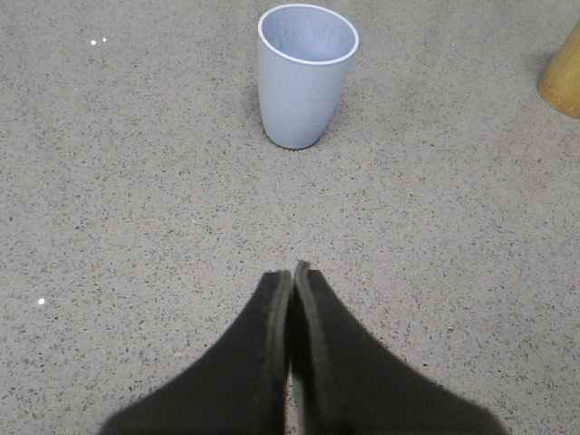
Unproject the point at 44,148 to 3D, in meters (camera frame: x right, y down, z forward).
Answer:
(-0.207, -0.041, 0.377)

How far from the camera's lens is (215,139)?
0.407 m

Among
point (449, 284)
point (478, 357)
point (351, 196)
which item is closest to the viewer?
point (478, 357)

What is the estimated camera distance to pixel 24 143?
1.239 ft

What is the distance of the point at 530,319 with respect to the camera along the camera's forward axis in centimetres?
33.4

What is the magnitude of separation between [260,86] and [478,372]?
0.270 m

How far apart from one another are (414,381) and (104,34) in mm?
509

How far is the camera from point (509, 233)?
1.252 ft

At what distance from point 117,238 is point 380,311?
0.201 meters

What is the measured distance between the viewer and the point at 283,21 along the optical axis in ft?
1.204

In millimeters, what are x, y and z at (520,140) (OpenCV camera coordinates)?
(234, -57, 456)

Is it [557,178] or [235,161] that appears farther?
[557,178]

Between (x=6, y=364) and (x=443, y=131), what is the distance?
0.409m

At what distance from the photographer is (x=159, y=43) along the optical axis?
483mm

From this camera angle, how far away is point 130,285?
0.313 meters

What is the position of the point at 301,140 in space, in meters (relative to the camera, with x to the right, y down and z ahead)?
(0.009, -0.051, 0.398)

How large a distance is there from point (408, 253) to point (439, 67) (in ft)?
0.869

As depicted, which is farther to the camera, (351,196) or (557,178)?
(557,178)

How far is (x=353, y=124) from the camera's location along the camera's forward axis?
0.442 meters

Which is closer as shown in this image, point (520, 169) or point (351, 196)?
point (351, 196)

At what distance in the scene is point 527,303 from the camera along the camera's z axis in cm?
34.3

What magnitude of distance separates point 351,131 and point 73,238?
261 mm

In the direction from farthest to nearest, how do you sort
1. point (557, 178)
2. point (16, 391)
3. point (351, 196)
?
1. point (557, 178)
2. point (351, 196)
3. point (16, 391)
